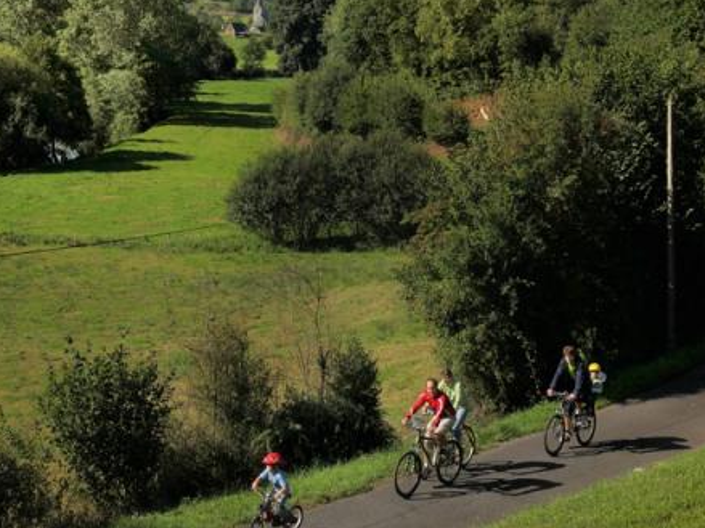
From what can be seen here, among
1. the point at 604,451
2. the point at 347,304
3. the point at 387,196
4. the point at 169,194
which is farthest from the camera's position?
the point at 169,194

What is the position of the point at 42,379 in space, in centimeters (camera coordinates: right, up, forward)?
(-967, -361, 2769)

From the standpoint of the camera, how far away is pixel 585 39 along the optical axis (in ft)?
214

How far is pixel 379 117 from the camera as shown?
67.2 m

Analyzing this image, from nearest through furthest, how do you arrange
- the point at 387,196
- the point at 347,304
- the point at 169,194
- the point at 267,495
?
the point at 267,495 → the point at 347,304 → the point at 387,196 → the point at 169,194

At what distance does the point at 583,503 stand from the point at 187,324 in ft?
72.3

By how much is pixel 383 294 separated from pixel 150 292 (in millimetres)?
10007

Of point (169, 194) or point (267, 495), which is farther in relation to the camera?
point (169, 194)

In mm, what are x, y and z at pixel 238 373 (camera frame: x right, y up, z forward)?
(-2337, -2231, 18379)

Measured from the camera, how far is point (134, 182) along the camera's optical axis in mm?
62051

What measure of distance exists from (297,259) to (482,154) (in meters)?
23.0

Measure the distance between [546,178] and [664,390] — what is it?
5886mm

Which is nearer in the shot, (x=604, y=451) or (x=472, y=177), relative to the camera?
(x=604, y=451)

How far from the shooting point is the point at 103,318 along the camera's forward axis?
34.6 m

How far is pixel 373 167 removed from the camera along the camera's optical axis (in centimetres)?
4937

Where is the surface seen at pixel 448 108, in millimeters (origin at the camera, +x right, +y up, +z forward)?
(6968, 11298, 65073)

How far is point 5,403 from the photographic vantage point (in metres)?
25.4

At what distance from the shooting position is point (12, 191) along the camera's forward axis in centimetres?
5763

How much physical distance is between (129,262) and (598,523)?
113 ft

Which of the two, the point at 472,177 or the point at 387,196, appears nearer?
the point at 472,177

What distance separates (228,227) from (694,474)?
124 feet

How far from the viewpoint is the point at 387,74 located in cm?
7545

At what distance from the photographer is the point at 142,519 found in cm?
1511
